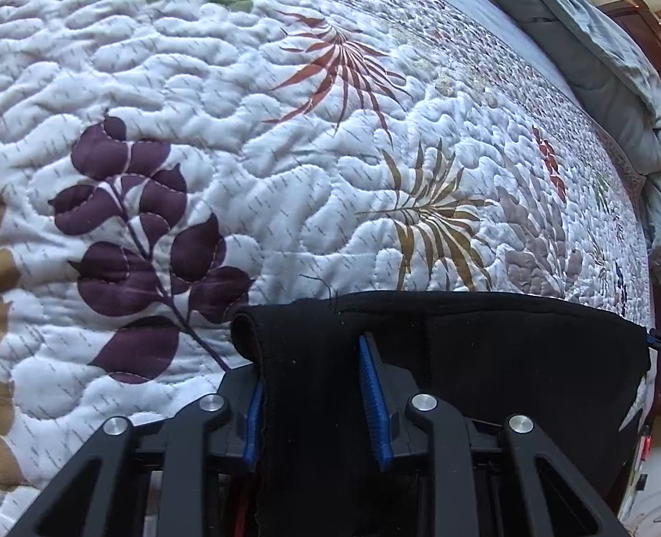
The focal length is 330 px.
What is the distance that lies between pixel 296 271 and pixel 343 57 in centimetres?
13.4

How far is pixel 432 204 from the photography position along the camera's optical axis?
16.8 cm

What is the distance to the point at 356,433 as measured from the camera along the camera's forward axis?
0.10m

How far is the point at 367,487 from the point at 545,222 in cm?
26.0

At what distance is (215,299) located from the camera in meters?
0.10

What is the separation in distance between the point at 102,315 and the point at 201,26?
14.1 cm

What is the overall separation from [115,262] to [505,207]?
0.23 meters

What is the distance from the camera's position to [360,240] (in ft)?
0.45

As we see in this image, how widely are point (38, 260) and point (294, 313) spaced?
0.09 meters

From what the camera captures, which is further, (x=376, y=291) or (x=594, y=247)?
(x=594, y=247)

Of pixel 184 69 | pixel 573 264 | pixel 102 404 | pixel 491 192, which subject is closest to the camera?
pixel 102 404

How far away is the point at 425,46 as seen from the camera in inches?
8.81

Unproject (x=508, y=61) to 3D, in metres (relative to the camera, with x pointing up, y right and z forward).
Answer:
(0.282, 0.251, 0.337)

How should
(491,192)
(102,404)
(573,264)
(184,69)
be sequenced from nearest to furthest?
(102,404), (184,69), (491,192), (573,264)

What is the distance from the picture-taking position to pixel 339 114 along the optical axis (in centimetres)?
14.9

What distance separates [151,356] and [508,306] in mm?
165

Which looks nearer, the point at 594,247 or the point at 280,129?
the point at 280,129

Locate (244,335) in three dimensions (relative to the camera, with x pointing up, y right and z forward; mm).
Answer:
(-22, -27, 101)

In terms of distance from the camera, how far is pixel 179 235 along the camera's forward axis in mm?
100

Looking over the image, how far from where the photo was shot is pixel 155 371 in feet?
0.29

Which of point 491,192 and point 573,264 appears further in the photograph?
point 573,264

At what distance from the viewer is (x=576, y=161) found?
1.195 ft

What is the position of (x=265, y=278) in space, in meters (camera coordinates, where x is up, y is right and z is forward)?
(-0.003, -0.023, 0.114)
